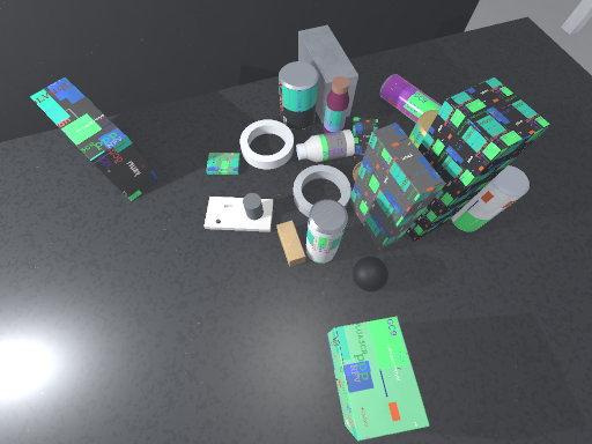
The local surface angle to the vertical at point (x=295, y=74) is 90 degrees.
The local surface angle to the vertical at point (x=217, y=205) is 90 degrees.
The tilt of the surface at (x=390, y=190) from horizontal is 90 degrees.
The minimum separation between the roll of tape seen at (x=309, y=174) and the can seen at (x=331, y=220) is 1 inch.
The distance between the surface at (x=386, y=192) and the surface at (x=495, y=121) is 6 inches.
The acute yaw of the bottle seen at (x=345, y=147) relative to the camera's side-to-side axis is 13 degrees.
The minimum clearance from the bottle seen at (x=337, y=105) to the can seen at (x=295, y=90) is 1 inch.
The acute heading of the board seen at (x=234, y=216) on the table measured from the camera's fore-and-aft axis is 88 degrees.
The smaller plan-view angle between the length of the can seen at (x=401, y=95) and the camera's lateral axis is 49 degrees.
